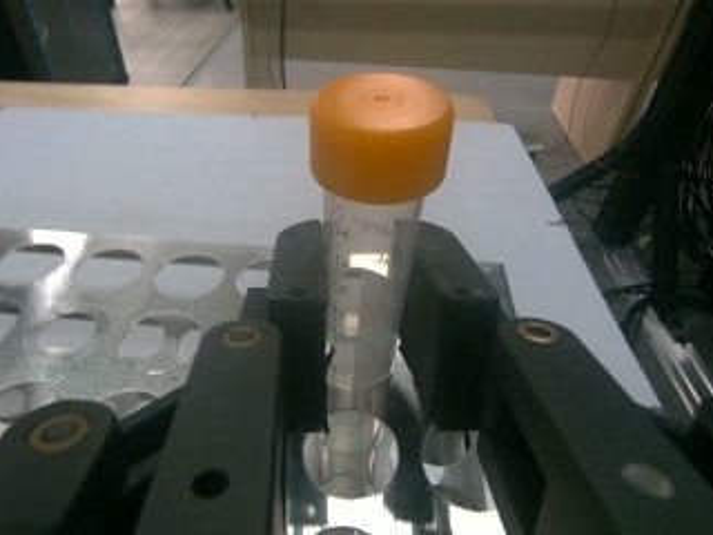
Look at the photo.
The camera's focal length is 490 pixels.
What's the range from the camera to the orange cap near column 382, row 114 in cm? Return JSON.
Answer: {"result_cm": 5.9}
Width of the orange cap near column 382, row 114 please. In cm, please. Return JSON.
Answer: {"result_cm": 1.8}
